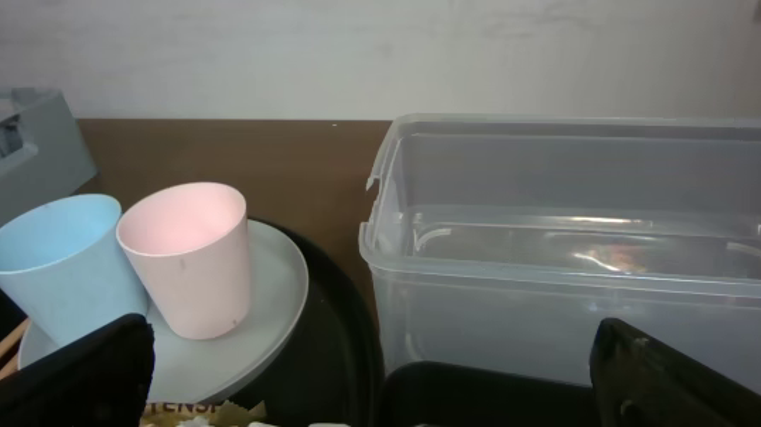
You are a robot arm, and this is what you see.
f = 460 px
how long the pink cup in real life
A) 8 inches B) 18 inches C) 4 inches
C) 4 inches
5 inches wide hole, the pink cup pass or not
A) Yes B) No
A) Yes
